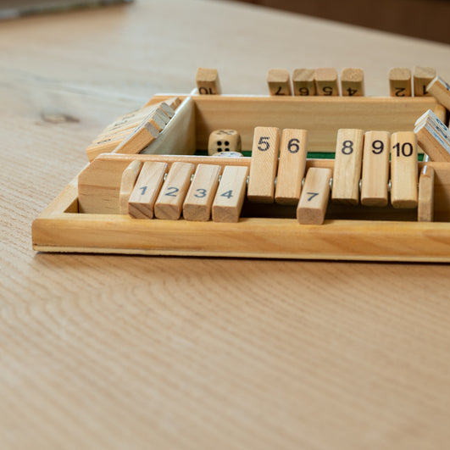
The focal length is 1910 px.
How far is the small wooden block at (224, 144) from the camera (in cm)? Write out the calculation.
Edges: (208, 142), (241, 142)
True span ≈ 2.2 cm
Span in pixels = 241 − 208 = 33 px
Distance = focal length × true span ÷ span in pixels = 1910 × 2.2 ÷ 33 = 127.3 cm
